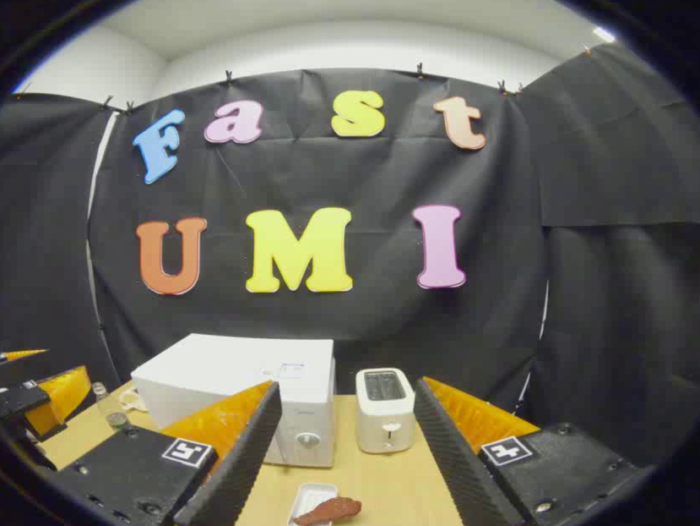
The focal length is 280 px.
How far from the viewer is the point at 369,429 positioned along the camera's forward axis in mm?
460

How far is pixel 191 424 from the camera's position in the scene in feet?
0.27

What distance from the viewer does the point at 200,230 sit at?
81.7 centimetres

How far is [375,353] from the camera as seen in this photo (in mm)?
865

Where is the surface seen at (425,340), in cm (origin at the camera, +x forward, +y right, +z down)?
(85.8, 26.0, 29.5)

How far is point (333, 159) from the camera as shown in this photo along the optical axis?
2.883 ft

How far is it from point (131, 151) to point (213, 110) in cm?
39.1

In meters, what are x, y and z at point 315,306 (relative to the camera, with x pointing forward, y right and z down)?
(0.879, -0.115, 0.164)

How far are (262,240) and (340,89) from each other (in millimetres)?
750

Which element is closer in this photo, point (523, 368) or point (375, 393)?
point (375, 393)

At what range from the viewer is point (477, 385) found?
0.84 meters

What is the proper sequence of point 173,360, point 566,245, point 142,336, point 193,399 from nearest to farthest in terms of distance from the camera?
point 193,399 < point 173,360 < point 566,245 < point 142,336

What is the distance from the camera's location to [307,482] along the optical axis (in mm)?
377

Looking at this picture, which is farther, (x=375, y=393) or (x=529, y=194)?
(x=529, y=194)

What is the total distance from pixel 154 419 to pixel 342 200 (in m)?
0.91

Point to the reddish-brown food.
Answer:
[328, 512]

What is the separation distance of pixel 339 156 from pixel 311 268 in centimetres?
45.7

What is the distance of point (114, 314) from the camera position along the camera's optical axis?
2.501 ft
